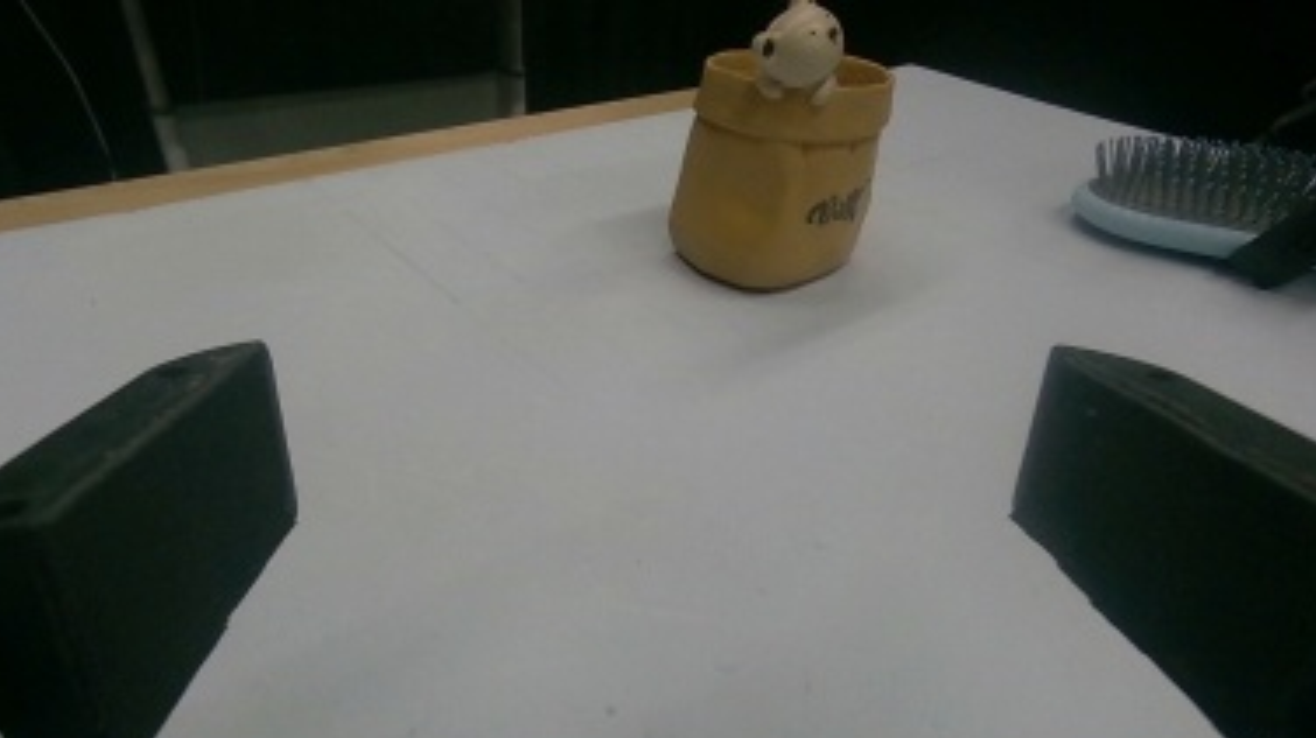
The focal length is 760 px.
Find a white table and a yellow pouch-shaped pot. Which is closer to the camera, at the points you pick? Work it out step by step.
White table: at (575, 526), depth ~ 19.9 cm
Yellow pouch-shaped pot: at (775, 173), depth ~ 27.9 cm
Compare the depths: 19.9 < 27.9
Closer: white table
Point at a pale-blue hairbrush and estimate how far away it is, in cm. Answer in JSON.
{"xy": [1216, 190], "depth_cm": 35.9}
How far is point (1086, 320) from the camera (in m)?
0.306
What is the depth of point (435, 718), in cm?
15.3
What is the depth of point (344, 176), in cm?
39.2
